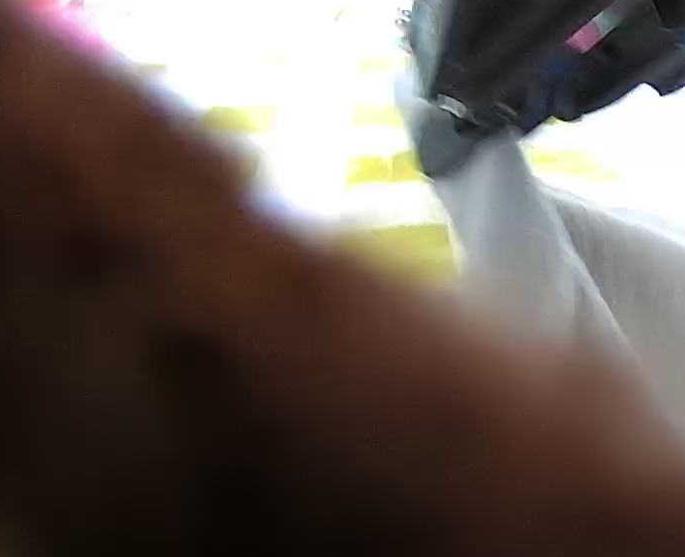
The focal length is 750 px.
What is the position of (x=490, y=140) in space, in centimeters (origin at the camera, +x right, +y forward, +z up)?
(4.1, 20.9, 4.0)

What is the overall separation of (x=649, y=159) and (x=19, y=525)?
453mm

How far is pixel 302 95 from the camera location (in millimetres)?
584

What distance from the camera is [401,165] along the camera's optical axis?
0.455m

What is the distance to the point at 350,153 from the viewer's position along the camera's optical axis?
477 millimetres

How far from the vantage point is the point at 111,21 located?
80.5 centimetres

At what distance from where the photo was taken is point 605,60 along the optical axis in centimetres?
17.7

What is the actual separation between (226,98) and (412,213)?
0.836 ft

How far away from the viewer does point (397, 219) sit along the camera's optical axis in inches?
15.08

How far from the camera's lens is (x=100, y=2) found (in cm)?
87.3

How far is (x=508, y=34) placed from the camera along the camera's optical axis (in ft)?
0.456

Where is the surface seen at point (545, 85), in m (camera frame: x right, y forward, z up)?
(0.052, 0.187, 0.051)

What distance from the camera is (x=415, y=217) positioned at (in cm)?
38.4

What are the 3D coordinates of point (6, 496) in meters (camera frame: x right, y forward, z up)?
(-0.038, 0.073, -0.022)
